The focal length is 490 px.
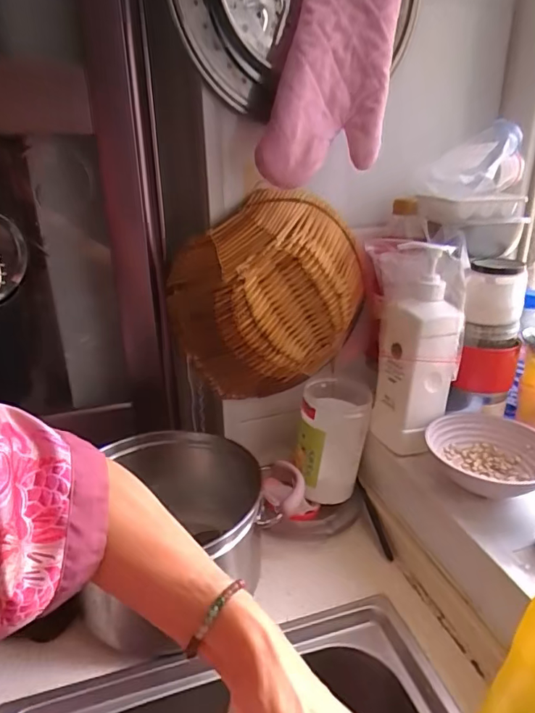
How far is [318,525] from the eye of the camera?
2.288ft

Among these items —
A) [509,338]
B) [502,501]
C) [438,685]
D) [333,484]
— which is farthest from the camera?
[333,484]

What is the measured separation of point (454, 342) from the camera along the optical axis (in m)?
0.634

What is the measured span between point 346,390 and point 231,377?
18.3cm

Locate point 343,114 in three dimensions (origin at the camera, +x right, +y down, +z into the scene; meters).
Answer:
(0.093, -0.297, 0.599)

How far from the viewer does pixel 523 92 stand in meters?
0.737

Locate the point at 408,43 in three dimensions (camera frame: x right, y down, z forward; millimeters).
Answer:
(208, -463, 721)

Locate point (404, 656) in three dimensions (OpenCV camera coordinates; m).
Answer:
(0.157, 0.345, 0.561)

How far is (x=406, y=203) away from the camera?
0.702 metres

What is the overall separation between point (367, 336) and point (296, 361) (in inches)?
5.75

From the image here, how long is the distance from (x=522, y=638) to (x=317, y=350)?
1.404 ft

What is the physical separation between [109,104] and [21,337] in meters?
0.344

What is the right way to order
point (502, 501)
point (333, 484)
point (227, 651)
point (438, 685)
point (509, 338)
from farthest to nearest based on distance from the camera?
point (333, 484), point (509, 338), point (502, 501), point (438, 685), point (227, 651)

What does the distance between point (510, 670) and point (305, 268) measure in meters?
0.484

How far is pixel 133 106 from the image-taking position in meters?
0.626

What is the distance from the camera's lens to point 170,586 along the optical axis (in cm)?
30.1

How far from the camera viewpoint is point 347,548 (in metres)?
0.688

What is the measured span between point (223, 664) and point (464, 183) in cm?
61.5

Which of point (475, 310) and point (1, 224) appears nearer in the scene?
point (1, 224)

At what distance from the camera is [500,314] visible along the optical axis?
639 millimetres

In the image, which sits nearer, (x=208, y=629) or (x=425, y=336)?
(x=208, y=629)

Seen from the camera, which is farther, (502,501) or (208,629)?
(502,501)

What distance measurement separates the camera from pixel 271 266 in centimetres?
64.9
